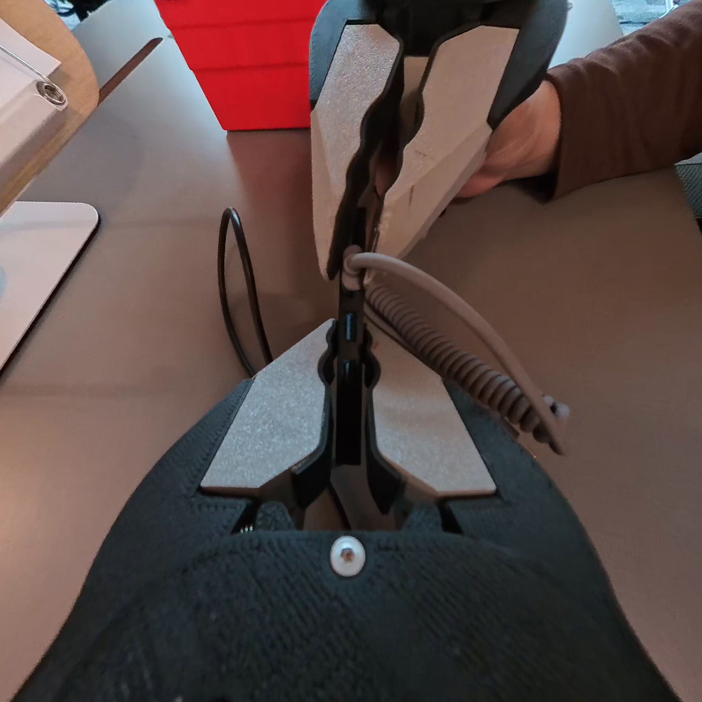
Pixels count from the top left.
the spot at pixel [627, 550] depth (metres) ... 0.134
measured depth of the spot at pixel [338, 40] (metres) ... 0.115
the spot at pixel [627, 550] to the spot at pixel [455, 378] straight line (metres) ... 0.109
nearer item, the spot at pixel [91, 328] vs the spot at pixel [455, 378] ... spot at pixel [455, 378]
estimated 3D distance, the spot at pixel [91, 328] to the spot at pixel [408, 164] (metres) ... 0.236
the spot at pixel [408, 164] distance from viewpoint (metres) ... 0.096
